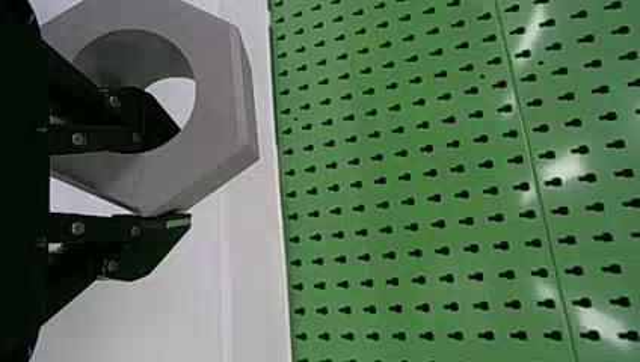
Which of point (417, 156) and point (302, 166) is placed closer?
point (417, 156)

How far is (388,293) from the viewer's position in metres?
0.621

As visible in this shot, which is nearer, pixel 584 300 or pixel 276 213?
pixel 584 300

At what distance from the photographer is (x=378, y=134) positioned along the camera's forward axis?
69.8 centimetres

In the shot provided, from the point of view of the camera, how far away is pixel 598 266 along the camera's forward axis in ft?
1.679

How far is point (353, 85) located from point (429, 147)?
0.220m

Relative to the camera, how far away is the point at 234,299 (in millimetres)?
535

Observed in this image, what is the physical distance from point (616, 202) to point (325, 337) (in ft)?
1.847

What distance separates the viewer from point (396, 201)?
64.5 cm

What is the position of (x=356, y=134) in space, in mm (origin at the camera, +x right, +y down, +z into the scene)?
(76, -106, 704)

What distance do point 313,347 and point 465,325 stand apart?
0.967ft

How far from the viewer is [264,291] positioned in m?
0.614

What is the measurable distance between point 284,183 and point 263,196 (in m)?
0.088

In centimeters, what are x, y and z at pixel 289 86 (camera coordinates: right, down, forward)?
(-7.8, -23.5, 78.6)

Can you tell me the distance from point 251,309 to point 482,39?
2.236ft

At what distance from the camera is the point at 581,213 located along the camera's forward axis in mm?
532

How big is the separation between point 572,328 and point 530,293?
0.240 feet

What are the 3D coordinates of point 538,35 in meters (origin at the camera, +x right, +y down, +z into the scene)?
(0.410, -0.282, 0.610)

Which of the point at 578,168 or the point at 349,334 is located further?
the point at 349,334

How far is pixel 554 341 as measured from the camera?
0.516 metres

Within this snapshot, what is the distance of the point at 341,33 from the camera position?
0.760m
